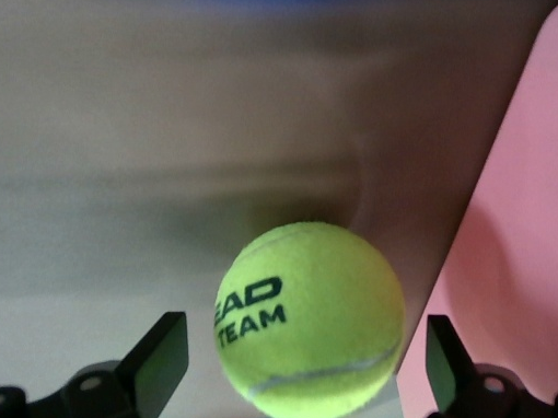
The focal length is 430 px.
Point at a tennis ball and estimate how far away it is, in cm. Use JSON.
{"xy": [310, 303], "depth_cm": 12.0}
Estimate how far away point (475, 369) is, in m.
0.12
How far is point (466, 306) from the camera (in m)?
0.17
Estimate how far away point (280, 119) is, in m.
0.12
